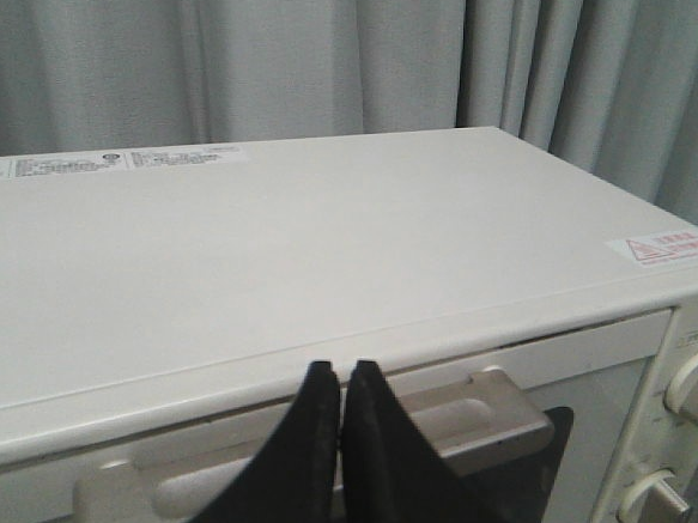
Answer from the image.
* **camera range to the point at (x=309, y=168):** 0.31 metres
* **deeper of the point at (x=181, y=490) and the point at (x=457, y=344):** the point at (x=457, y=344)
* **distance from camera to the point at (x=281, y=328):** 0.18 metres
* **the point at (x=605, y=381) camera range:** 0.24 metres
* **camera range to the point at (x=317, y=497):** 0.07 metres
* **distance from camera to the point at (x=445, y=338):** 0.19 metres
